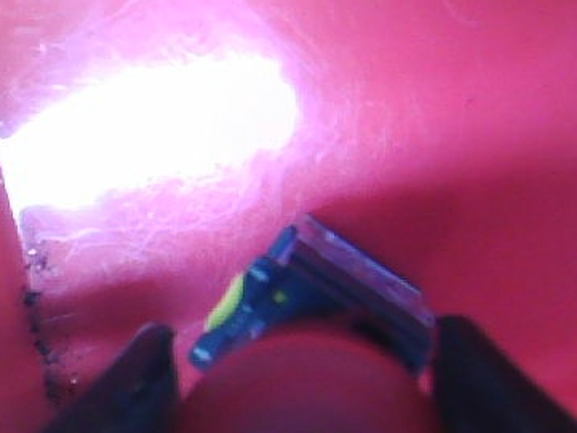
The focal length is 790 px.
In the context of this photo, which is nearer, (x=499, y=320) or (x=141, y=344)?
(x=141, y=344)

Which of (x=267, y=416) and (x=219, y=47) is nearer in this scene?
(x=267, y=416)

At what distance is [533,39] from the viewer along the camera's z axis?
6.68 inches

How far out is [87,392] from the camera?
9.5 centimetres

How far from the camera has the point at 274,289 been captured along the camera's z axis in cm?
14.0

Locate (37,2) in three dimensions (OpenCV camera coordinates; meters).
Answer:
(-0.056, -0.048, 0.174)

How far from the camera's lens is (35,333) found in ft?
0.617

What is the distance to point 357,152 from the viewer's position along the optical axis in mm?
177

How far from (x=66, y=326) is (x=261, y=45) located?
8.0 cm

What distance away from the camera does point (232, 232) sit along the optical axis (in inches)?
7.15

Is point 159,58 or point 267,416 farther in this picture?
point 159,58

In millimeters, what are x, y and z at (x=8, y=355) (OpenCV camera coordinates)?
(-63, 31, 181)

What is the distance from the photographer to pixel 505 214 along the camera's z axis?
17.7 cm

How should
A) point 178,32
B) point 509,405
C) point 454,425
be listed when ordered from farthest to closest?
1. point 178,32
2. point 454,425
3. point 509,405

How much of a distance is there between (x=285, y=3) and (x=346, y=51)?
0.017 m

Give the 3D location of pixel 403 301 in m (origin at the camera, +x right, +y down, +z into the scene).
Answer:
(0.023, 0.016, 0.155)

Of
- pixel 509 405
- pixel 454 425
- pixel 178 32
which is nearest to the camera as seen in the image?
pixel 509 405

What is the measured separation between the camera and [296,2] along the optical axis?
0.562 ft

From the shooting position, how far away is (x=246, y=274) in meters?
0.140

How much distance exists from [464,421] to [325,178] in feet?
0.269

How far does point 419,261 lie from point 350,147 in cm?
3.0

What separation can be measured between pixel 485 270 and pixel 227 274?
0.059m
